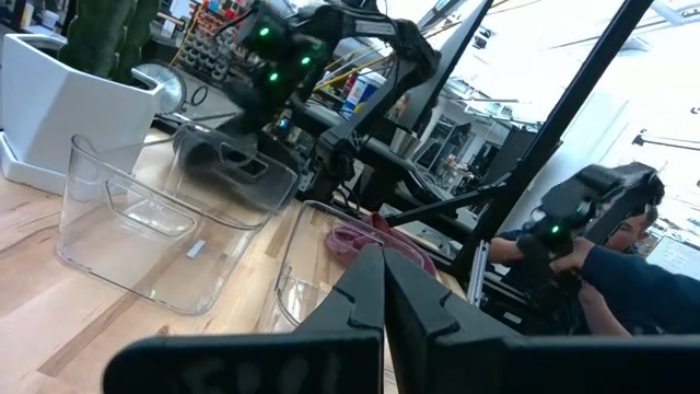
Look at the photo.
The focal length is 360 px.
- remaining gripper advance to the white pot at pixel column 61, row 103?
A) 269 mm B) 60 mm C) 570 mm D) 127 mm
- A) 269 mm
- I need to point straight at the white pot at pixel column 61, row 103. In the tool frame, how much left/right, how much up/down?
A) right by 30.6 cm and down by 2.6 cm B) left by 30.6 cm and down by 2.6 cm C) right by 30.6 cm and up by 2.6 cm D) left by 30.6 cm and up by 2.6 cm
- D) left by 30.6 cm and up by 2.6 cm
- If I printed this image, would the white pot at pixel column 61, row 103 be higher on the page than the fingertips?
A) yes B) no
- A) yes
